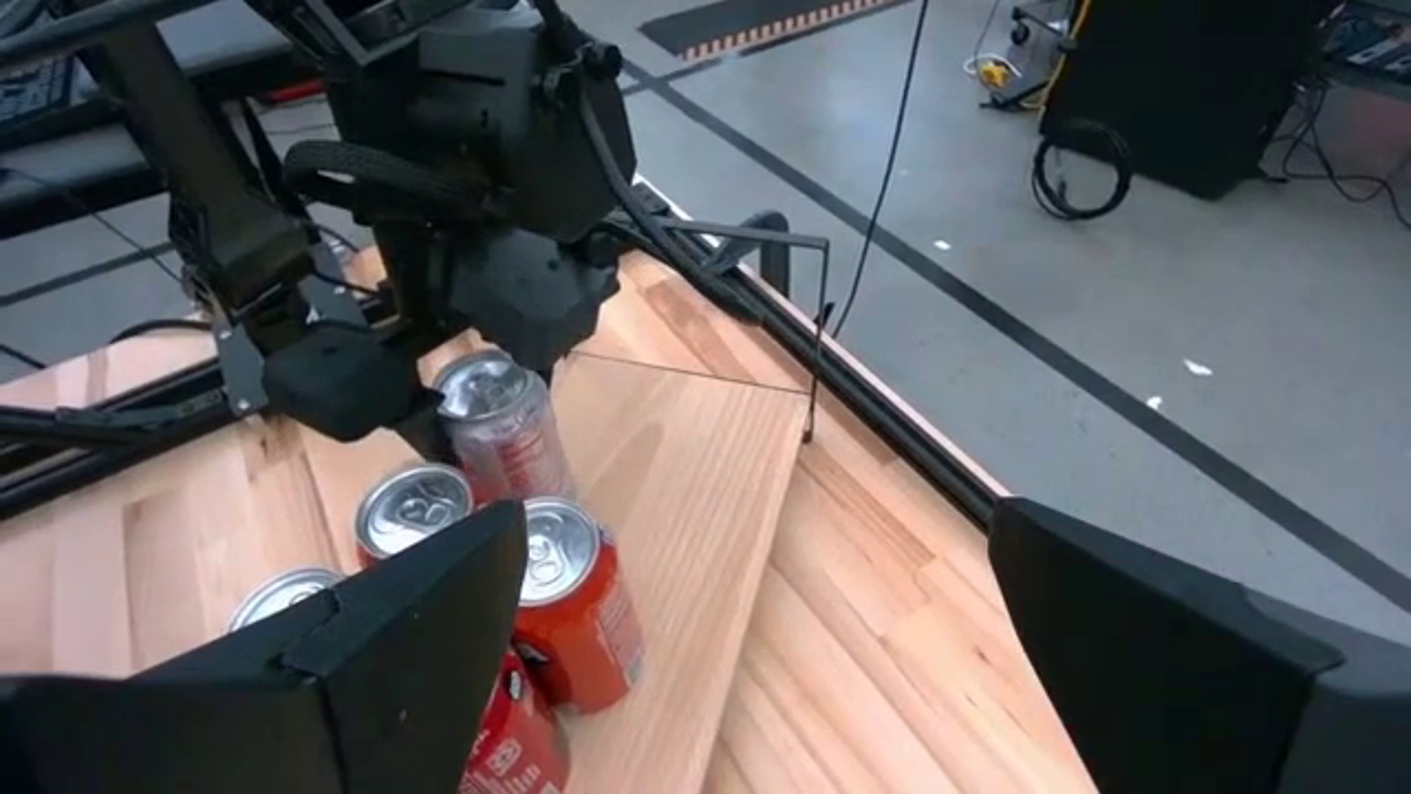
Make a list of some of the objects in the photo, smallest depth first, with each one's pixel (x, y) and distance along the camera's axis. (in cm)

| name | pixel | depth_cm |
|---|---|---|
| red soda can | [521, 746] | 29.6 |
| red soda can | [578, 629] | 31.5 |
| wooden board | [880, 653] | 44.0 |
| wooden board | [135, 570] | 51.4 |
| black cabinet | [1196, 91] | 195.5 |

